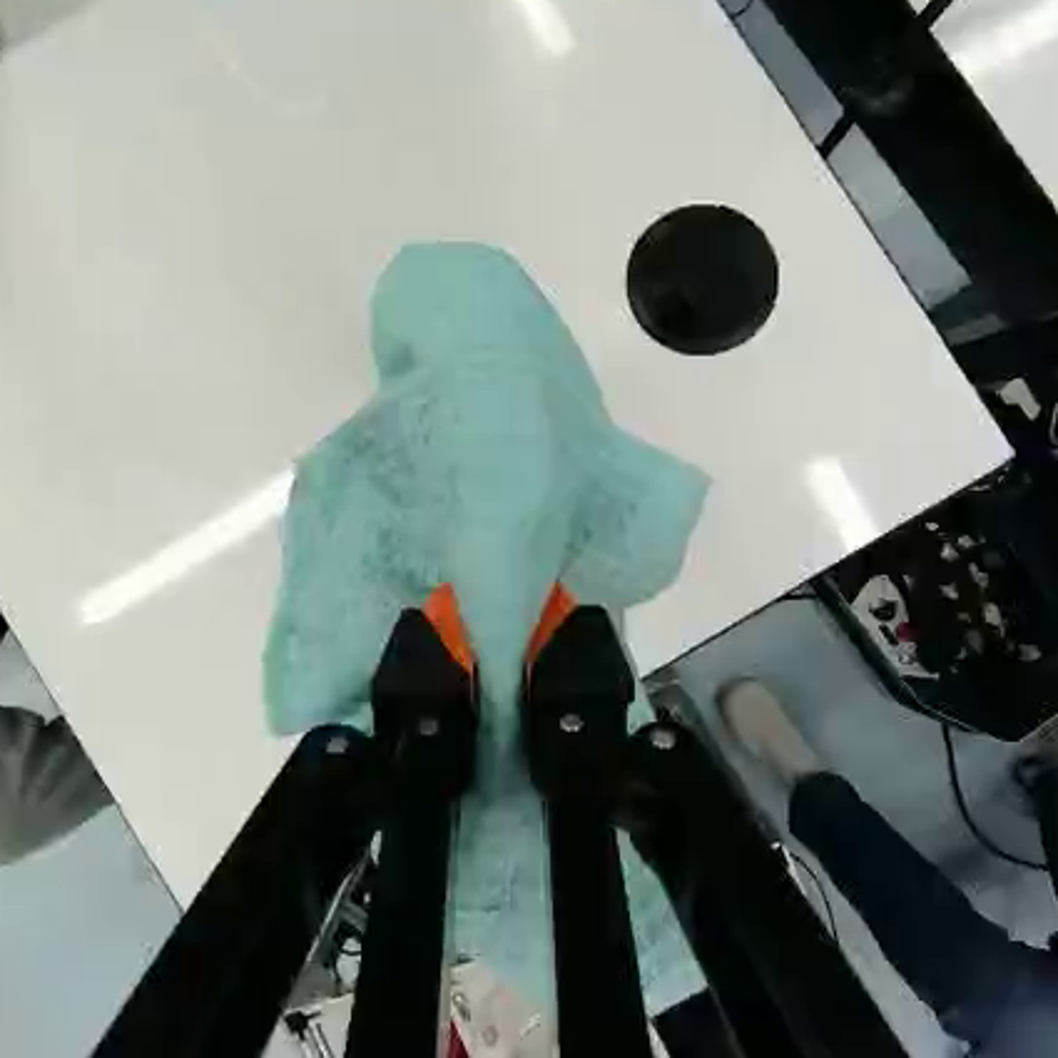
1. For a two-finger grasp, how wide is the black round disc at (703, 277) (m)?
0.088 m wide.
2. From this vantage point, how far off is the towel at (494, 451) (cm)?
Roughly 15.3 cm.
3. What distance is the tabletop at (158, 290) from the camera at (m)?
It's roughly 0.377 m from the lens.
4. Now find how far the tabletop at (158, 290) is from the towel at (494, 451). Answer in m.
It's about 0.333 m.
